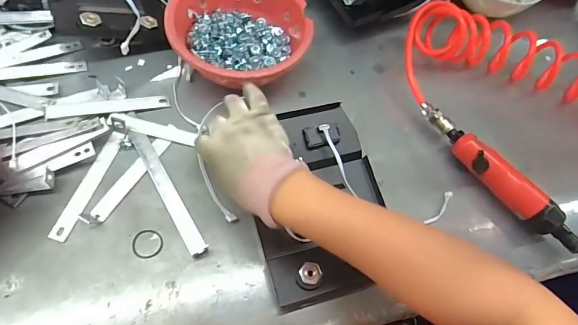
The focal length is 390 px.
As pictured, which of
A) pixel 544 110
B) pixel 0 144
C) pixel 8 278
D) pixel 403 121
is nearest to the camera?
pixel 8 278

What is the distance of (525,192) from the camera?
0.457 m

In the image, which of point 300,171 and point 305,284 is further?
point 305,284

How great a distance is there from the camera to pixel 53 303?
38.2cm

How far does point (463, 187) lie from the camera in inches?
19.29

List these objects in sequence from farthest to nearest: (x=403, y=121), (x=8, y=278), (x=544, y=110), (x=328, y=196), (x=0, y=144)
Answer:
1. (x=544, y=110)
2. (x=403, y=121)
3. (x=0, y=144)
4. (x=8, y=278)
5. (x=328, y=196)

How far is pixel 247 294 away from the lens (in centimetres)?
40.7

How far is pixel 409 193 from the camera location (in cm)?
48.0

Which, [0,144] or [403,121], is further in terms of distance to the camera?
[403,121]

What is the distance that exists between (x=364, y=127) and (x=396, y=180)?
89mm

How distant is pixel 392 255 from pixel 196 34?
1.213 ft

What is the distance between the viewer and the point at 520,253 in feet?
1.549

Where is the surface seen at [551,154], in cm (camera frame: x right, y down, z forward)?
(43.2, -1.3, 63.6)

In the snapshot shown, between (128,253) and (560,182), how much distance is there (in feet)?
2.250

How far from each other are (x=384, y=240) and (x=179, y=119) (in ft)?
0.980

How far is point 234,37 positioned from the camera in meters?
0.522

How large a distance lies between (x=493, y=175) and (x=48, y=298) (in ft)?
1.671

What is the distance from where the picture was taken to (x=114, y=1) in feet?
1.755

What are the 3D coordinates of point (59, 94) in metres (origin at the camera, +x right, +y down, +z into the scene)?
(-0.284, -0.084, 0.478)

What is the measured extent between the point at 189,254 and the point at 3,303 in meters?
0.181

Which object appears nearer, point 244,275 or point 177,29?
point 244,275

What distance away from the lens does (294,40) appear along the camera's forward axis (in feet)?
1.710

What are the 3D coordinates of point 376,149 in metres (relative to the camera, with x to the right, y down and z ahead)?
(0.117, -0.017, 0.513)
